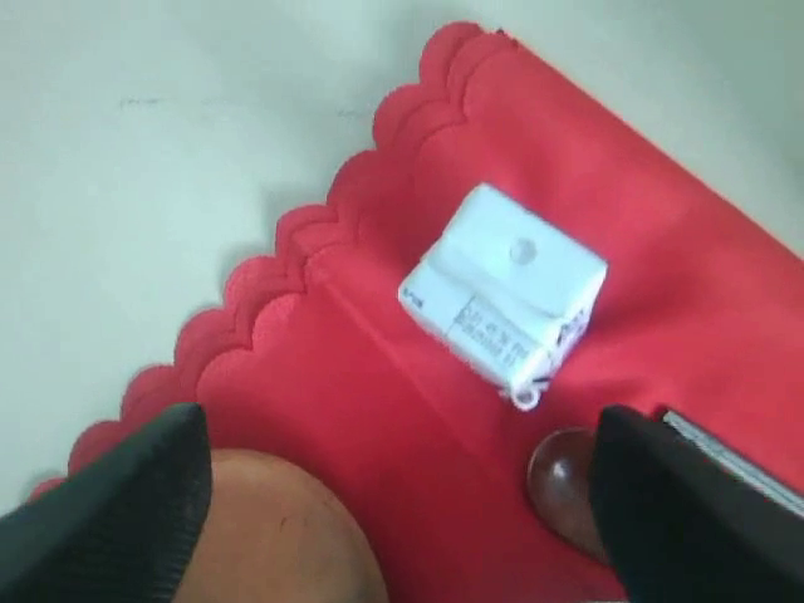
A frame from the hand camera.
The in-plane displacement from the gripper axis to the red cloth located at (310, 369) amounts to 0.039 meters left and 0.069 meters down.
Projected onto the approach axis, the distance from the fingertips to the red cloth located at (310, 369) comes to 0.154 meters.
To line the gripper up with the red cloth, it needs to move 0.039 meters left.
